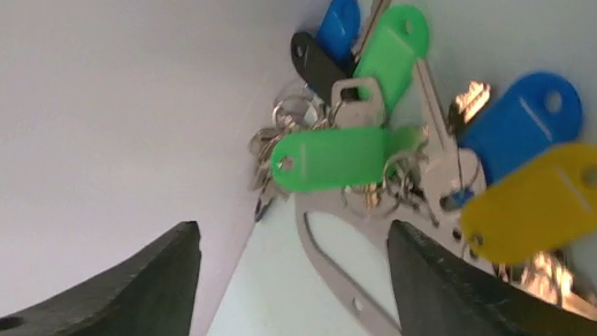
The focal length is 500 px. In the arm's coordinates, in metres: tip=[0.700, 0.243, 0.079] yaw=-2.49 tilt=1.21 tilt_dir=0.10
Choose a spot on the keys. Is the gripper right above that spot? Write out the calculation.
Keys: pixel (341, 157)
Going straight down, the gripper lands at: (431, 203)
Error right in the picture ≈ -0.027 m
Error up in the picture ≈ 0.011 m
Picture right, in the arm's axes = (cos(yaw), sin(yaw)) = (cos(-2.49), sin(-2.49)) = (-0.795, -0.606)
Picture up, in the arm's axes = (-sin(yaw), cos(yaw)) = (0.606, -0.795)
Move = error right · picture right + error up · picture up = -0.027 · (-0.795, -0.606) + 0.011 · (0.606, -0.795) = (0.028, 0.008) m
New position = tip + move = (0.700, 0.243) + (0.028, 0.008) = (0.728, 0.251) m
Distance to move = √(0.028² + 0.008²) = 0.029 m
Lined up (within 0.02 m)? 0.029 ≥ 0.02, so no
